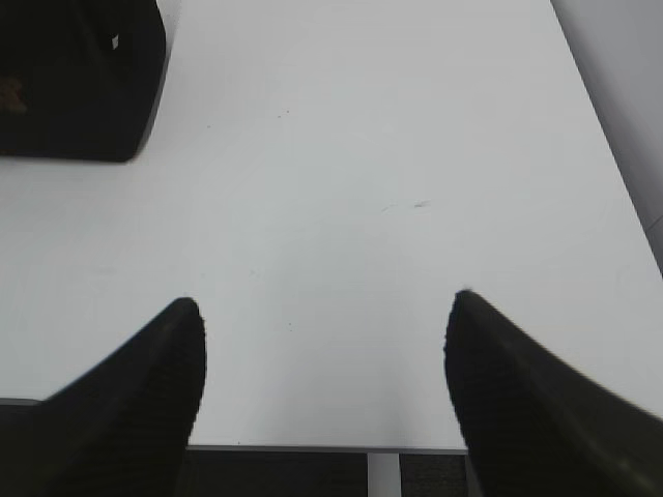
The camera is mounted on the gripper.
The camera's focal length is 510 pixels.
How far apart are the jaw tips and the bag at (x=71, y=71) (mm)? Format: JSON

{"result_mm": 316}

